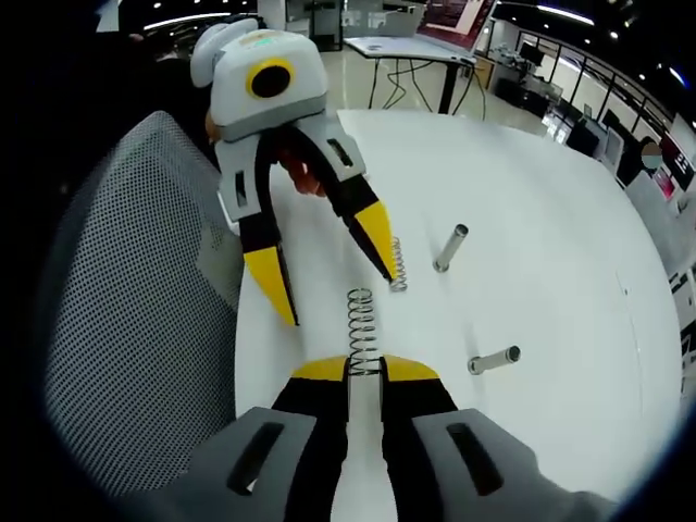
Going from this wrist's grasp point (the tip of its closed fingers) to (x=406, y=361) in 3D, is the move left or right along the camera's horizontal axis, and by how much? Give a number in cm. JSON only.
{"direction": "right", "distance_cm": 2.0}

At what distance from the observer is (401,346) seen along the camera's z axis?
7.02 inches

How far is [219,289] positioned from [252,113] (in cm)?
17.8

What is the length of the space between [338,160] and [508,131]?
1.861 ft

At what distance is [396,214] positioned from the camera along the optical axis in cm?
25.8

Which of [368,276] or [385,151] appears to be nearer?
[368,276]

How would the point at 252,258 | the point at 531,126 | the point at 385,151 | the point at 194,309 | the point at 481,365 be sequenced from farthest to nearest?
1. the point at 531,126
2. the point at 385,151
3. the point at 194,309
4. the point at 481,365
5. the point at 252,258

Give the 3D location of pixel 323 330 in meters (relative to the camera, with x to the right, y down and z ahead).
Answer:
(-0.027, 0.061, 0.186)

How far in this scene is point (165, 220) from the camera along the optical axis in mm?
155

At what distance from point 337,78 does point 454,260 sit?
11.846 feet

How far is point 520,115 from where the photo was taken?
2.74m

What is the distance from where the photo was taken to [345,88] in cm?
241.2

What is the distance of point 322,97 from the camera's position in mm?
124

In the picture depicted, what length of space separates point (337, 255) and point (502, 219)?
8.74 inches

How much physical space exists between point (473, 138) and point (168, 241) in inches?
20.44

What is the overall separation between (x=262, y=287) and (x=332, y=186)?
7.7 centimetres

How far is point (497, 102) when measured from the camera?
113.55 inches

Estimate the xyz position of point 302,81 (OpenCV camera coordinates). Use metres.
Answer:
(-0.031, -0.102, 0.103)

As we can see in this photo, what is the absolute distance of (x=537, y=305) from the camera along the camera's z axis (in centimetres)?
19.4

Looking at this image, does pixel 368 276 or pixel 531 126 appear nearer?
pixel 368 276

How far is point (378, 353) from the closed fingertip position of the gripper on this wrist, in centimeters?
5.4

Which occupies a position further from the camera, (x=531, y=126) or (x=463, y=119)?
(x=531, y=126)

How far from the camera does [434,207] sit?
266 millimetres

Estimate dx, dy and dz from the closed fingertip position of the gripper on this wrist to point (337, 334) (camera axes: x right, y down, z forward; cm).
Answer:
(-1.9, 0.2, 5.8)

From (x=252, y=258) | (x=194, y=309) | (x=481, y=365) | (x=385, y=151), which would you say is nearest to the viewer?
(x=252, y=258)

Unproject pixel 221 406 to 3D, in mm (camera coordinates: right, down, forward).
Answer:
(-134, 148, 163)

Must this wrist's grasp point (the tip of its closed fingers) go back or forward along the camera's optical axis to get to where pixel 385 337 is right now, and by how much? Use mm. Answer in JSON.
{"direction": "forward", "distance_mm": 57}
